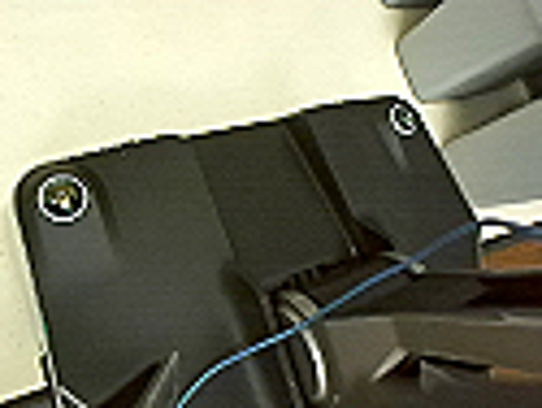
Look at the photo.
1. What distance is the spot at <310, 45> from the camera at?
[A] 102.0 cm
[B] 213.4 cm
A
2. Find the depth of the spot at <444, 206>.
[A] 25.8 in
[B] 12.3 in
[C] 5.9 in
A
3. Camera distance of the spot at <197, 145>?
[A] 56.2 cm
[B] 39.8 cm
A
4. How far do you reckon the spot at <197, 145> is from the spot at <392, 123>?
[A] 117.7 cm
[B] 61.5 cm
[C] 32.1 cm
C
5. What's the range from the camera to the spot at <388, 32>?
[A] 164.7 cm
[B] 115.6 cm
B
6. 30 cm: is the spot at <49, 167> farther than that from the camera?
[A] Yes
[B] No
A
